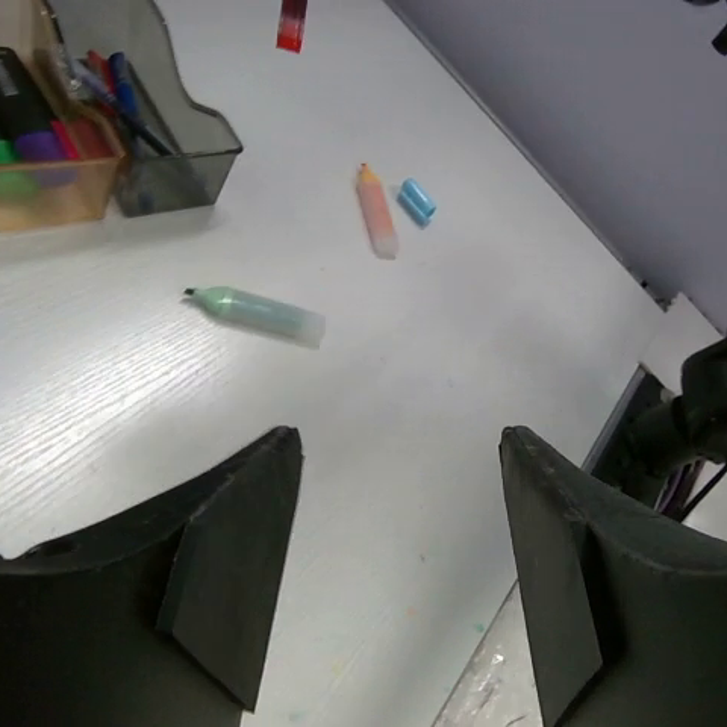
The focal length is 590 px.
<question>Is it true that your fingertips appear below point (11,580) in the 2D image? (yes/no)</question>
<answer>no</answer>
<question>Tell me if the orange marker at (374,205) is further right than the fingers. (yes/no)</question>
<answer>no</answer>
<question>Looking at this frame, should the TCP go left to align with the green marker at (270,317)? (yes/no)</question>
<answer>yes</answer>
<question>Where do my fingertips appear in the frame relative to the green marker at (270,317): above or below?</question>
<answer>below</answer>
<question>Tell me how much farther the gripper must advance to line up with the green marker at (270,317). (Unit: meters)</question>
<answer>0.224 meters</answer>
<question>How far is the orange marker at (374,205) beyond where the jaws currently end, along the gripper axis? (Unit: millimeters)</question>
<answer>386 millimeters</answer>
